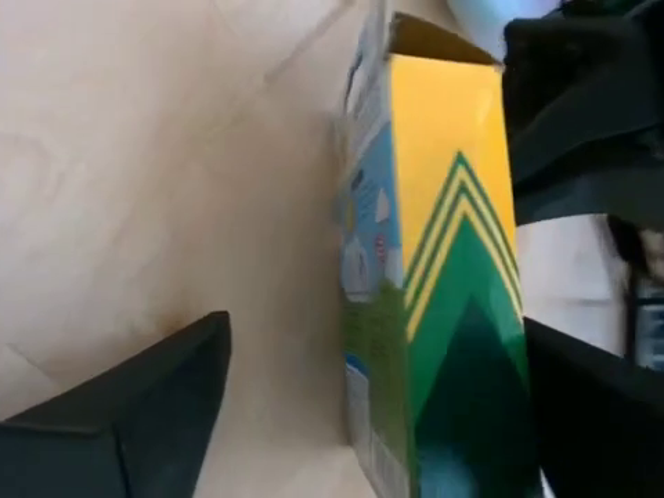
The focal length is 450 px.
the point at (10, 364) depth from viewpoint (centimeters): 7.9
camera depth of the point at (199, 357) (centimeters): 8.5
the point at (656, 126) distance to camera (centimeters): 13.6
